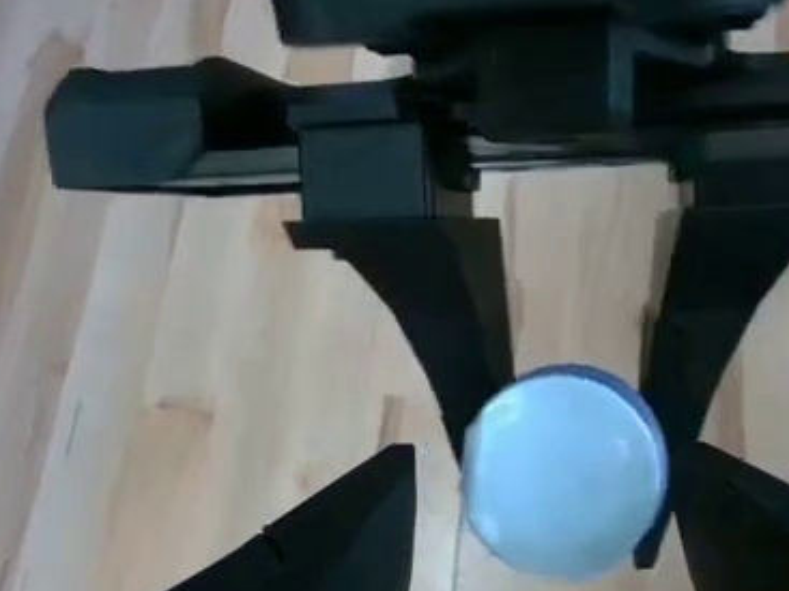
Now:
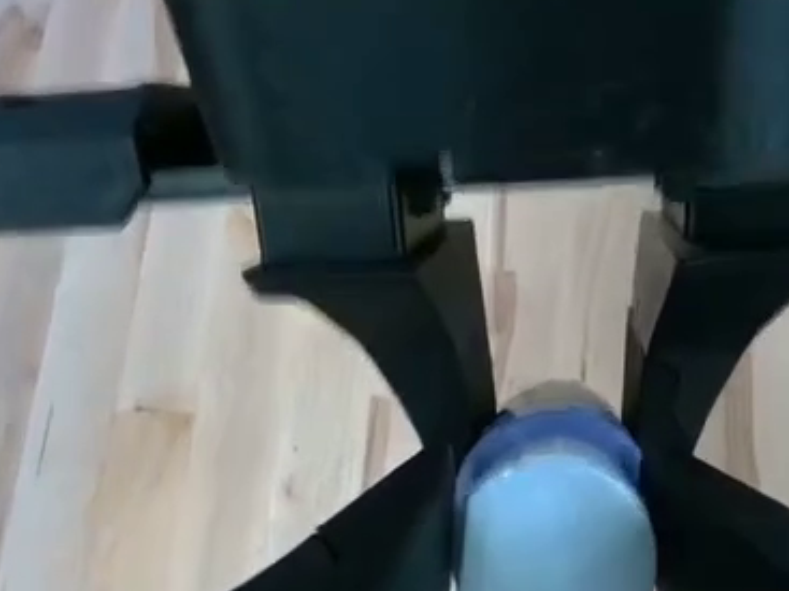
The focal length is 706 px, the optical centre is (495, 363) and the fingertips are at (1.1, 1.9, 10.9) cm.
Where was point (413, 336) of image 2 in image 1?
[437, 300]
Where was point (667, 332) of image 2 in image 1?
[677, 292]
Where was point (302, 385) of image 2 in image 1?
[318, 385]
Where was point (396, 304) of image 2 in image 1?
[425, 261]
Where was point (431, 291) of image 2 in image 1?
[457, 248]
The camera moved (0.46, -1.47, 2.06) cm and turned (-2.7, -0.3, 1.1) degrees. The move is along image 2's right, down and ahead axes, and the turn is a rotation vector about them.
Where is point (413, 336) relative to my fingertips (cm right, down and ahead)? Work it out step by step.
Match in image 1: (437, 300)
Lens distortion: small
With the camera's turn undone = (437, 300) rotated by (2.7, 0.3, -1.1) degrees = (439, 267)
Disparity in y = 267 - 336 = -69 px
Pixels from centre = 267 - 363 = -96 px
Depth = (focal length × move down - pixels from centre × move ahead) / disparity = (706 × (-1.47) - (-96) × 2.06) / (-69) = (-1037.82 - (-197.76)) / (-69) = -840.06 / (-69) = 12.2 cm
Right of the camera = (x - centre x) × depth / focal length = (413 - 495) × 12.2 / 706 = -1.4 cm
Down from the camera = (y - centre y) × depth / focal length = (336 - 363) × 12.2 / 706 = -0.5 cm
From the fingertips = (right, down, depth) - fingertips = (-1.4, -0.5, 12.2) - (1.1, 1.9, 10.9) = (-2.5, -2.4, 1.3) cm
Is that point where the fingertips would close? no
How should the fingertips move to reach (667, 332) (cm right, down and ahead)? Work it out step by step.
Match in image 1: (677, 292)
Lens distortion: small
With the camera's turn undone = (677, 292) rotated by (2.7, 0.3, -1.1) degrees = (680, 255)
Disparity in y = 255 - 332 = -77 px
Pixels from centre = 255 - 363 = -108 px
Depth = (focal length × move down - pixels from centre × move ahead) / disparity = (706 × (-1.47) - (-108) × 2.06) / (-77) = (-1037.82 - (-222.48)) / (-77) = -815.34 / (-77) = 10.6 cm
Right of the camera = (x - centre x) × depth / focal length = (667 - 495) × 10.6 / 706 = 2.6 cm
Down from the camera = (y - centre y) × depth / focal length = (332 - 363) × 10.6 / 706 = -0.5 cm
From the fingertips = (right, down, depth) - fingertips = (2.6, -0.5, 10.6) - (1.1, 1.9, 10.9) = (1.5, -2.4, -0.3) cm
Is that point where the fingertips would close? no
